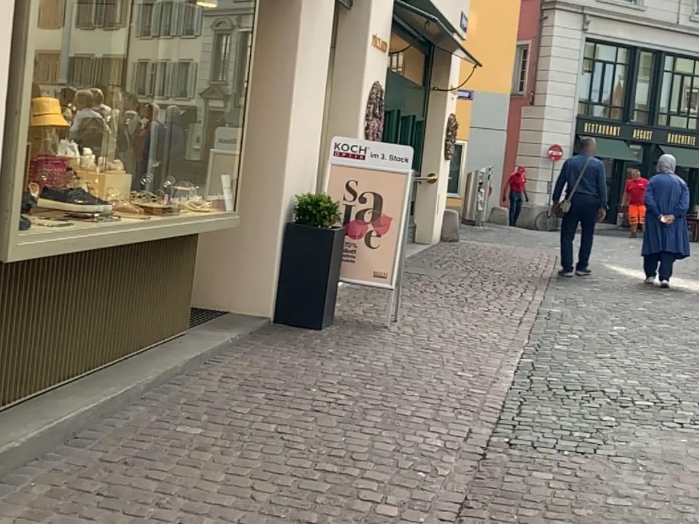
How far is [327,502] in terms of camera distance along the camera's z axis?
13.7 feet

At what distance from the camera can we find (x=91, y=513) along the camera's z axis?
12.3 feet

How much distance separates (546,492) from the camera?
4.51m

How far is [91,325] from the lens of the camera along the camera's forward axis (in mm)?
4958

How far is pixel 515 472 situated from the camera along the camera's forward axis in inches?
188

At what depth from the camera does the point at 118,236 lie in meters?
4.75
